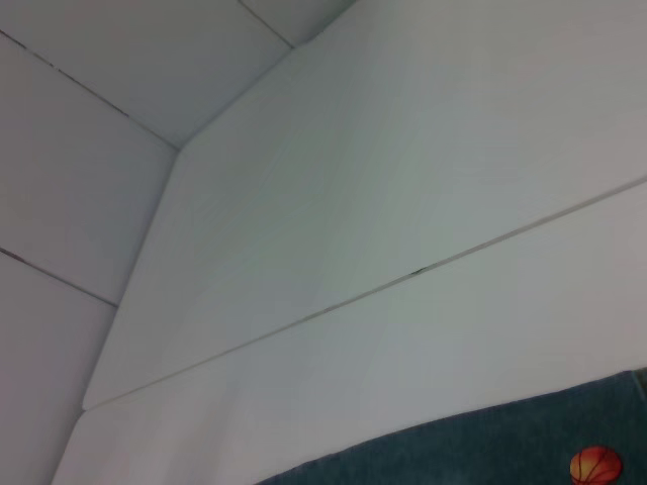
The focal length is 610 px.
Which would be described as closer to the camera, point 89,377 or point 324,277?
point 324,277

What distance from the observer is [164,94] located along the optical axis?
3.807 ft

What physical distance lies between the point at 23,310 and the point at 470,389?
81.1 centimetres

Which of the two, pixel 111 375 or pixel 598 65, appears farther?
pixel 111 375

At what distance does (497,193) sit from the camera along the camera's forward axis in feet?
1.601

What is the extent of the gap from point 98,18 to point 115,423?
2.199 ft

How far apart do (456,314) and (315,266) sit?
0.217m

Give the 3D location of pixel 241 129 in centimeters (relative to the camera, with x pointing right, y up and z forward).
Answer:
(-15.0, 19.5, 103.8)

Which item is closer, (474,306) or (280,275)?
(474,306)

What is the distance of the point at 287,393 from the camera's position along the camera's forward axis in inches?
22.46

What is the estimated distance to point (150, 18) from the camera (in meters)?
1.032

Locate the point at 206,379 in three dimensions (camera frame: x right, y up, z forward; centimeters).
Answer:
(-14.1, -15.4, 70.5)

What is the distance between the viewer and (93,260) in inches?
42.59

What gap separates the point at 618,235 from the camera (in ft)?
1.267

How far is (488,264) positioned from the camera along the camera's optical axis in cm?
45.8

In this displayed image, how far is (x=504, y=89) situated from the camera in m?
0.546

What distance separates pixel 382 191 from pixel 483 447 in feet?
1.011
